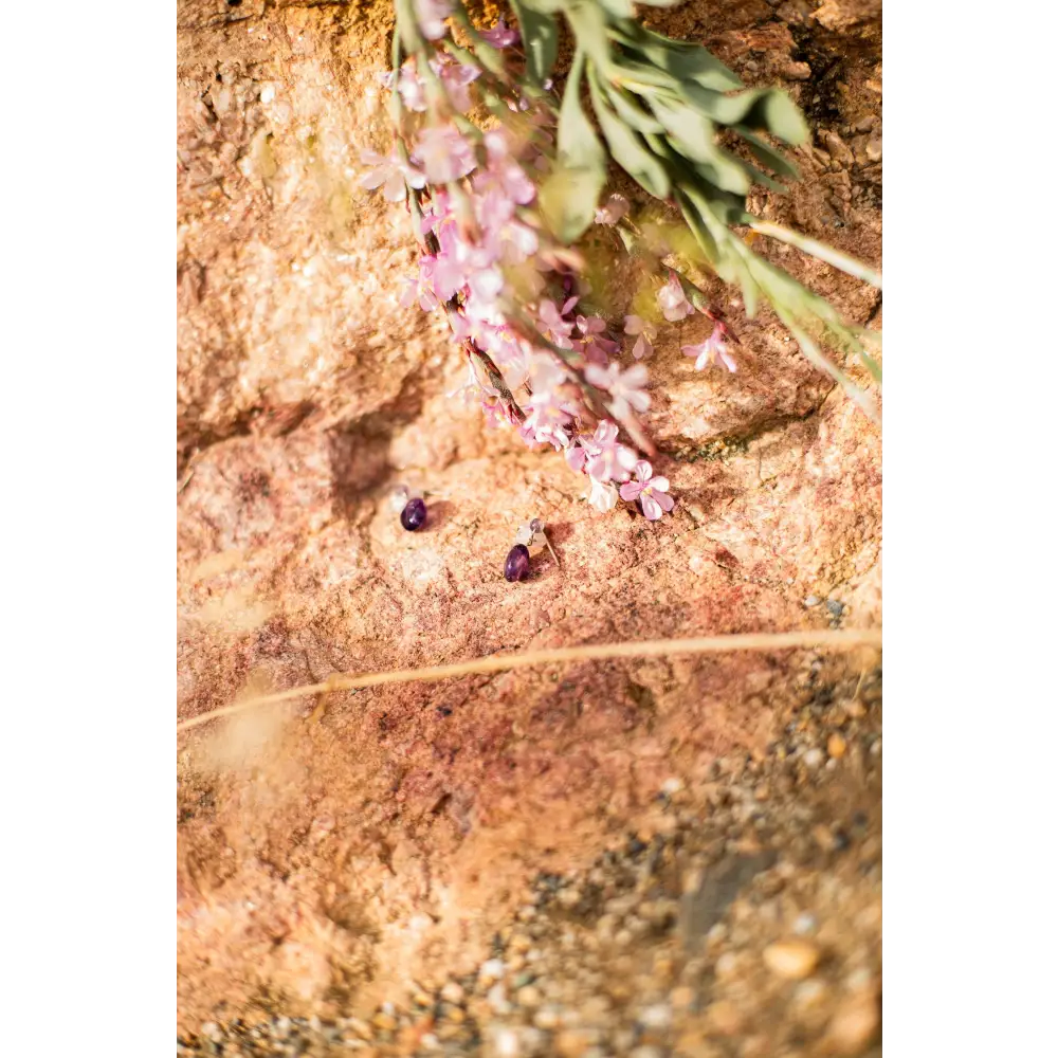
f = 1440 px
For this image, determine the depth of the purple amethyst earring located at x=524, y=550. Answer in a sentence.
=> Its depth is about 34.6 centimeters.
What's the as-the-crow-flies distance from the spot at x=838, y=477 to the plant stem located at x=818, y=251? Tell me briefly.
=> Roughly 6.9 centimeters in a straight line.
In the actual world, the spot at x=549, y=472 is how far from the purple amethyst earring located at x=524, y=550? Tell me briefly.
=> Best guess: 2.7 centimeters.
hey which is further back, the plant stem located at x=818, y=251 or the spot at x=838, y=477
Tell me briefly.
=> Probably the spot at x=838, y=477.
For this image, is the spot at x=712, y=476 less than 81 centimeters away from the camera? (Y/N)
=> Y
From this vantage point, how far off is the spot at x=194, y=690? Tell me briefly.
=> Close to 34.6 centimeters.
